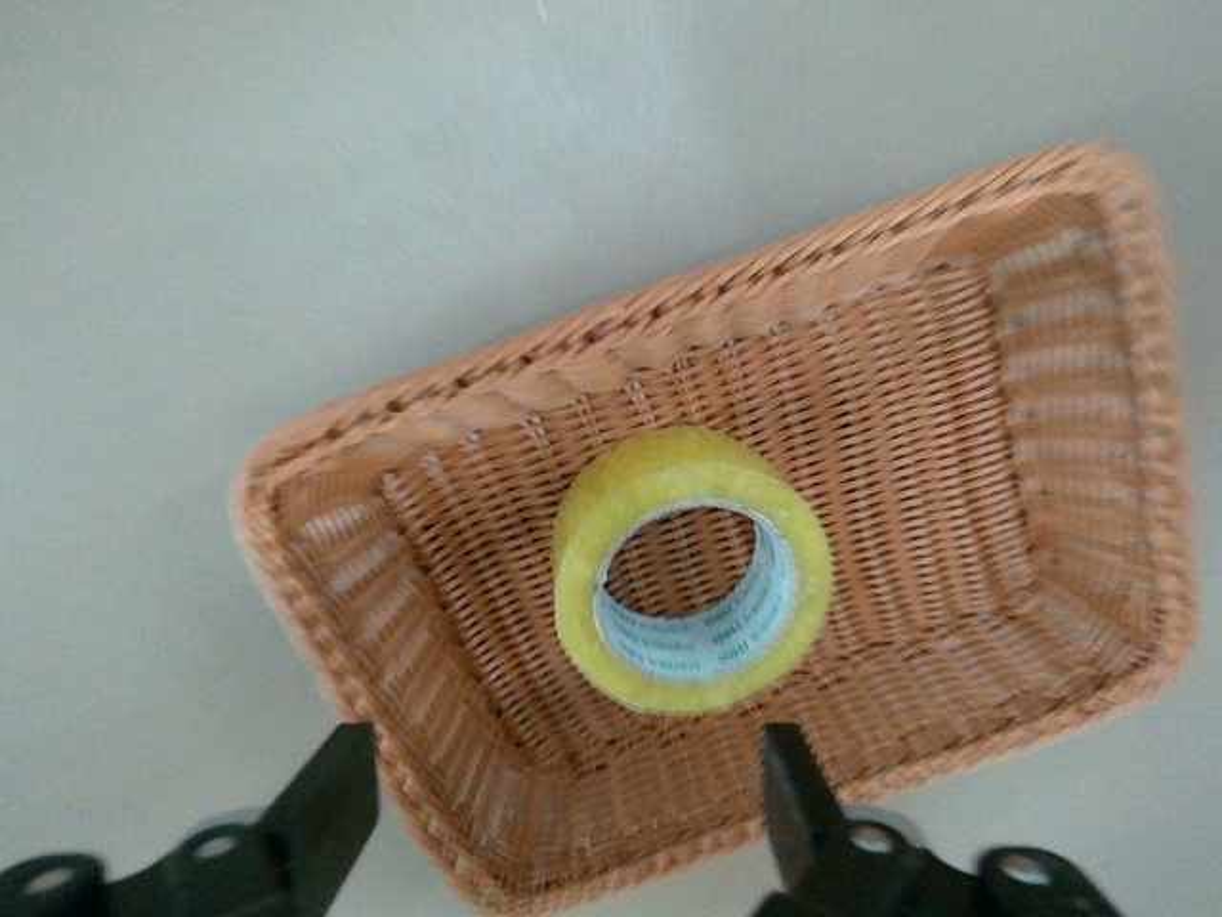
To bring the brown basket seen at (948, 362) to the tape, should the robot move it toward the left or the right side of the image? Left
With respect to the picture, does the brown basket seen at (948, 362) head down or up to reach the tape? Down
